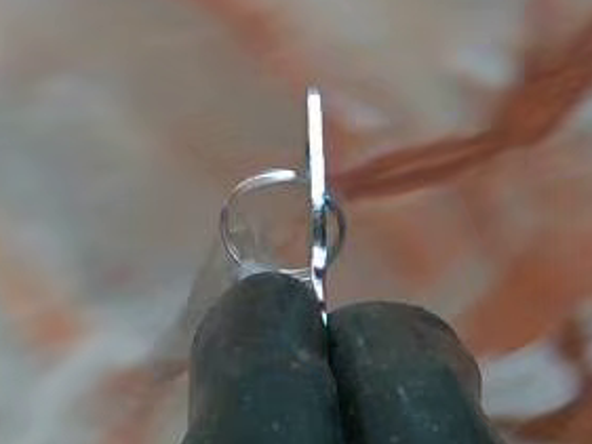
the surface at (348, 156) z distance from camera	233 mm
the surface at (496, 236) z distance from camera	231 mm
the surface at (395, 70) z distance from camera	220 mm
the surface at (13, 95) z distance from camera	254 mm
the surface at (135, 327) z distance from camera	276 mm
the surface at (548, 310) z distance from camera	235 mm
